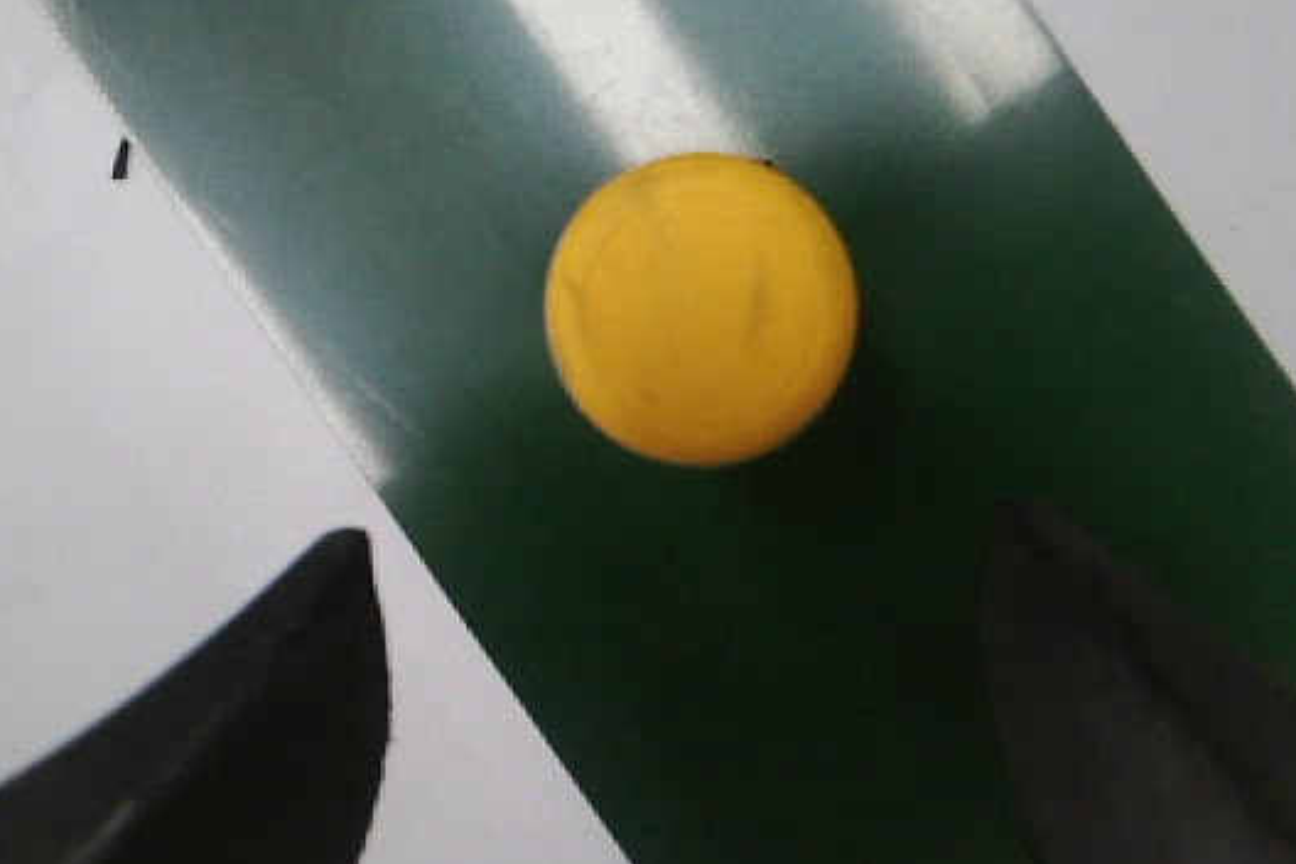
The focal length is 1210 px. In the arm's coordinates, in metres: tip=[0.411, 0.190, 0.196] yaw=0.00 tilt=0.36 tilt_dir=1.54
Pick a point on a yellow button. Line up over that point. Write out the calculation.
Yellow button: pixel (698, 298)
Going straight down, the gripper lands at: (692, 456)
Offset right in the picture ≈ 0.001 m
Offset up in the picture ≈ 0.030 m
Picture right, in the arm's axes = (cos(yaw), sin(yaw)) = (cos(0.00), sin(0.00)) = (1.000, 0.000)
Picture up, in the arm's axes = (-sin(yaw), cos(yaw)) = (0.000, 1.000)
Move = offset right * picture right + offset up * picture up = 0.001 * (1.000, 0.000) + 0.030 * (0.000, 1.000) = (0.001, 0.030) m
Goal = tip + move = (0.411, 0.190) + (0.001, 0.030) = (0.412, 0.220) m
Distance to move = sqrt(0.001^2 + 0.030^2) = 0.030 m
Lined up already (within 0.02 m)? 0.030 >= 0.02, so no
